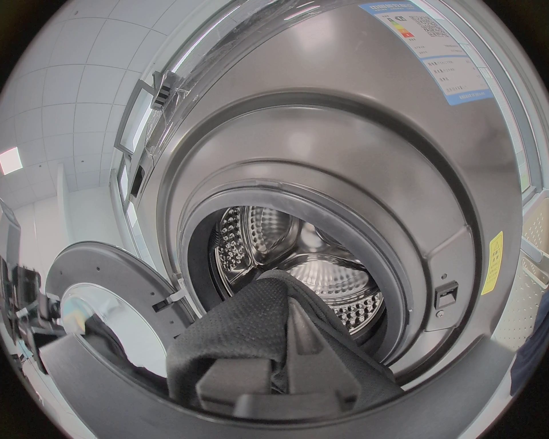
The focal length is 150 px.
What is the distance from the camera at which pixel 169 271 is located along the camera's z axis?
262 millimetres

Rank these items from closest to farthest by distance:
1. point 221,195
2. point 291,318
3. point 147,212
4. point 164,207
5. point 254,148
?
1. point 291,318
2. point 254,148
3. point 221,195
4. point 164,207
5. point 147,212

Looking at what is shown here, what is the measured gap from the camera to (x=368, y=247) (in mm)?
91

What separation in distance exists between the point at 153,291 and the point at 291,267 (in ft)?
1.280

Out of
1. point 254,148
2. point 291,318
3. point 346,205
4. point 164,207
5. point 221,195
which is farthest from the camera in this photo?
point 164,207

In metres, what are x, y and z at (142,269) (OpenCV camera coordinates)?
(-0.253, 0.098, 0.215)

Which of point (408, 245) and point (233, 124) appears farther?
point (233, 124)

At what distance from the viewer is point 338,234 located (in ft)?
0.322

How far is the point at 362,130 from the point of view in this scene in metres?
0.077

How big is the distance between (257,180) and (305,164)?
4.0cm

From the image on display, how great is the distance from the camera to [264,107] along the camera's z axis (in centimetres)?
9.8

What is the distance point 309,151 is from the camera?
9.8cm

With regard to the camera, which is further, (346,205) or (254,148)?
(254,148)

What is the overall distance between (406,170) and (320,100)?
0.072m

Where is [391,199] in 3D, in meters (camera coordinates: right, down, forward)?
(0.076, -0.013, 0.082)

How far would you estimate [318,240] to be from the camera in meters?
0.405

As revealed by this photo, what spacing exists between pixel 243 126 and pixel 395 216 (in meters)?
0.137

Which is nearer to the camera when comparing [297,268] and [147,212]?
[147,212]

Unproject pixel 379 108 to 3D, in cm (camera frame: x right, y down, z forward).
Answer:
(6.3, -6.8, 6.6)

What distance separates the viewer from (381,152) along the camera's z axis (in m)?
0.076

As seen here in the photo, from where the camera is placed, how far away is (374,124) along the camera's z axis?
0.235 ft

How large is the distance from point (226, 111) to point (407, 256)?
0.187 m

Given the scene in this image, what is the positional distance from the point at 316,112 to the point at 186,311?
0.368 meters
